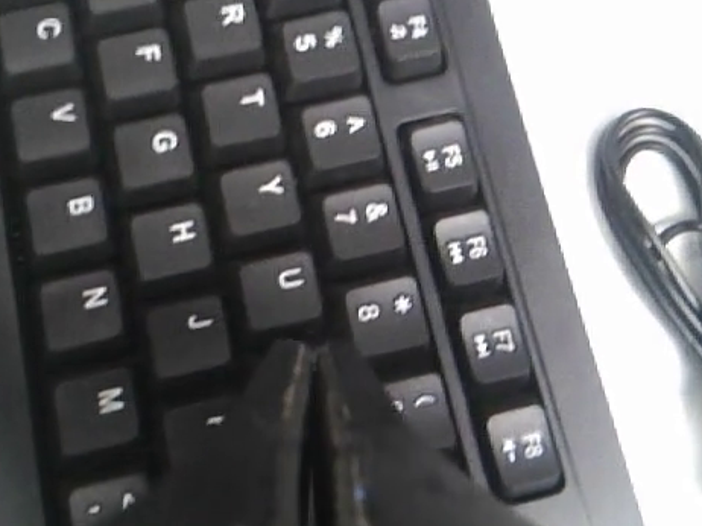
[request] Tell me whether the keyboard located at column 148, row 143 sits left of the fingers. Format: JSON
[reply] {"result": true}
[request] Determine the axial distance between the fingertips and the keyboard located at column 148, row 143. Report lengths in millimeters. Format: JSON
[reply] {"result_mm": 46}
